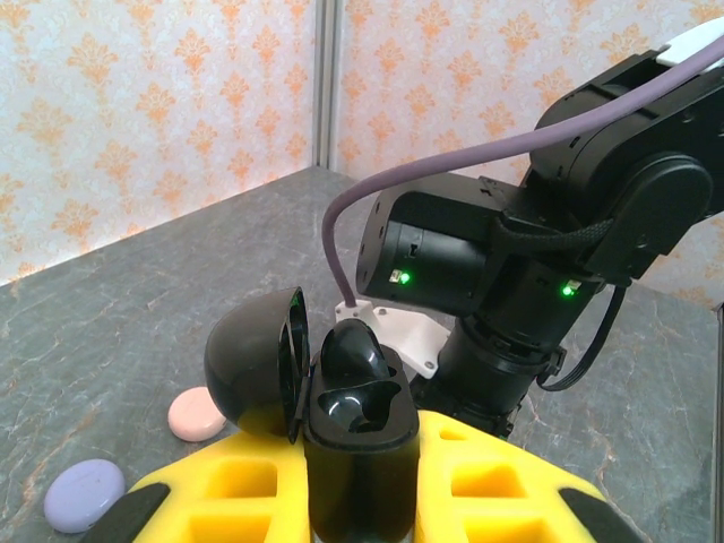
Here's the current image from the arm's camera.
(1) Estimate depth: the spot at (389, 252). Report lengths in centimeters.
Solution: About 20.7 centimeters.
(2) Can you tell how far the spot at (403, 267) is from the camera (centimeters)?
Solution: It's about 21.0 centimeters away.
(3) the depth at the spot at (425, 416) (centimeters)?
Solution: I'd say 8.3 centimeters.
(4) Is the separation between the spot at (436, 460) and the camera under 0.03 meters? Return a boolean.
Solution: false
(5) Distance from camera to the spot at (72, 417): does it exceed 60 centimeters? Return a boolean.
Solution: false
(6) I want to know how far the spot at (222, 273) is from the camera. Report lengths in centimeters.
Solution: Somewhere near 56.8 centimeters.
